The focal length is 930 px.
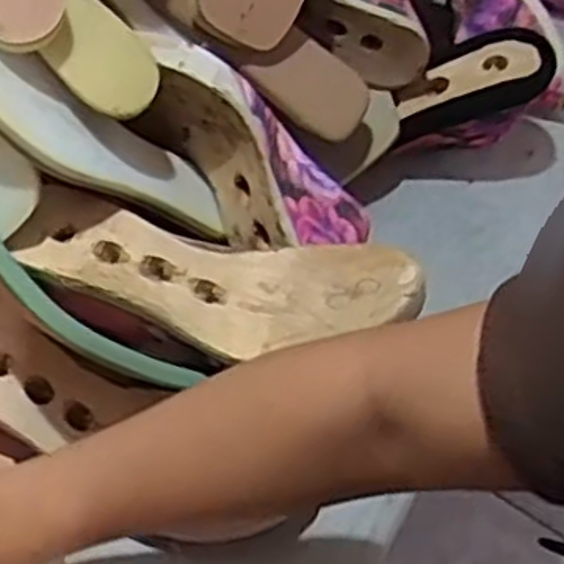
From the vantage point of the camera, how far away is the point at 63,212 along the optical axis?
53.6cm

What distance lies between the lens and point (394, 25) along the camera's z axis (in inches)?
24.91

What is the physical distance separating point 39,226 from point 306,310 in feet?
0.525

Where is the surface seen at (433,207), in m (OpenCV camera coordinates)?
(0.108, -0.056, 0.702)

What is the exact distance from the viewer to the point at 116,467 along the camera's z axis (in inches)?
16.99

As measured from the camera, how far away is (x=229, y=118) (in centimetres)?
56.5

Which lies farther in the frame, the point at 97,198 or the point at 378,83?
the point at 378,83

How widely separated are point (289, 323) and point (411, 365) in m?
0.149

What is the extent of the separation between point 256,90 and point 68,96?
127mm

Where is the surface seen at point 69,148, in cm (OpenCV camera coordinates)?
(-11.7, -7.4, 50.3)

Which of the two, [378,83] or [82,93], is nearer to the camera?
[82,93]

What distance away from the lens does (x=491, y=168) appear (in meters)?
0.718

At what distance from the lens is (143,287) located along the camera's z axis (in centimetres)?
52.3

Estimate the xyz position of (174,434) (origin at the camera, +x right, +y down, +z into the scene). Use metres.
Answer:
(-0.049, 0.068, 0.426)

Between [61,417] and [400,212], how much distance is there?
0.964 feet

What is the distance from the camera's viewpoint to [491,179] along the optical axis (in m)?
0.716

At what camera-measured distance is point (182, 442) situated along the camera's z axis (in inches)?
16.63

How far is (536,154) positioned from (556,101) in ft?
0.144

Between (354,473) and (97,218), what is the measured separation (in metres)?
0.222

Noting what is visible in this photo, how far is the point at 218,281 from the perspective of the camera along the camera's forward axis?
0.546 m
